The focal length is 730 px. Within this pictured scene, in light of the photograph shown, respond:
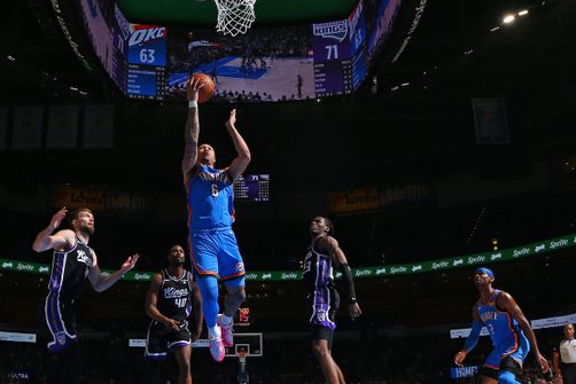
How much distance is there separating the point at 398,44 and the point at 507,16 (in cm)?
722

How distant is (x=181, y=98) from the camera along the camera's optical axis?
1342cm

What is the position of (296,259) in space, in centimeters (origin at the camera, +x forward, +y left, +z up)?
(3291, -36, -299)

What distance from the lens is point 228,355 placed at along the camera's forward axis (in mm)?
30449

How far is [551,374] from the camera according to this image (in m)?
22.2

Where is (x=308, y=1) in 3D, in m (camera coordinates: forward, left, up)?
(13.48, -0.37, 3.53)

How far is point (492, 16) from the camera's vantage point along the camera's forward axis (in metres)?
19.2

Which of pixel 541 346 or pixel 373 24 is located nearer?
pixel 373 24

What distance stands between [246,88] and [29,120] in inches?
345

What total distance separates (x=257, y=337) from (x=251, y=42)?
13.8 metres

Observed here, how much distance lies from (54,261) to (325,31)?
857cm

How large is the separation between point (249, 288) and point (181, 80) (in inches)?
875

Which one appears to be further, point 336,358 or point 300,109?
point 336,358

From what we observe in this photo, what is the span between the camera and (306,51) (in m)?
13.9

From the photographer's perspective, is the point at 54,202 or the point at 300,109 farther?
the point at 54,202

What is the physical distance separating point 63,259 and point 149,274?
80.6 ft

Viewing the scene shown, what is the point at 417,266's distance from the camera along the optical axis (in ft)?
103

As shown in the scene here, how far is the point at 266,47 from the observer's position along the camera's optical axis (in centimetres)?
1394

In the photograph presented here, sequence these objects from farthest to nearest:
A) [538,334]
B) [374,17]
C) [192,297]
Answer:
[538,334], [374,17], [192,297]

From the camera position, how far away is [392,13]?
1127cm

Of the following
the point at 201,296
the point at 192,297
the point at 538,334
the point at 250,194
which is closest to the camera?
the point at 201,296

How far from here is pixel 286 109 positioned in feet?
83.9

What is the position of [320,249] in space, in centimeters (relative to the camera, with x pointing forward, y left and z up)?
(799, -35, -61)
